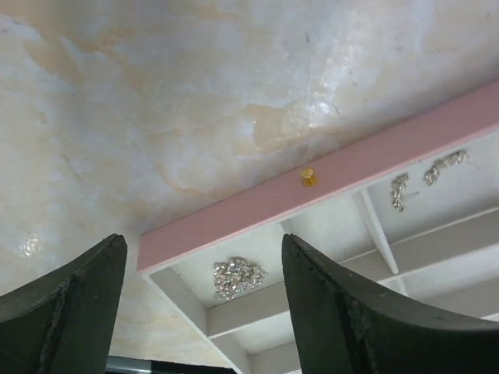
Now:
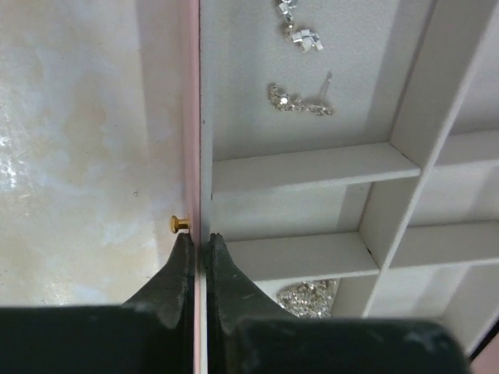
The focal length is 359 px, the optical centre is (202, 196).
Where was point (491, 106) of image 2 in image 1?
out of view
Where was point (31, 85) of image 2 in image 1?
out of view
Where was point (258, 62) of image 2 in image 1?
out of view
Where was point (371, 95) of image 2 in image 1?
out of view
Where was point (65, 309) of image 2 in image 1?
on the gripper
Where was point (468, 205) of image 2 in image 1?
out of view
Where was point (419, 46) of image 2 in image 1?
out of view
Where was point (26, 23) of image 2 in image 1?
out of view
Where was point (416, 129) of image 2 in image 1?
out of view
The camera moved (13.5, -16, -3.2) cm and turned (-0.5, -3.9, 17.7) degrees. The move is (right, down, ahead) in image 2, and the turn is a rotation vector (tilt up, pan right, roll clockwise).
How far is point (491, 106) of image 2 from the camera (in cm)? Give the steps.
In image 1: out of view, so can't triangulate
Estimated depth ≈ 14.3 cm
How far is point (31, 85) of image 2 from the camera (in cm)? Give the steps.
In image 1: out of view, so can't triangulate
Estimated depth ≈ 12.0 cm
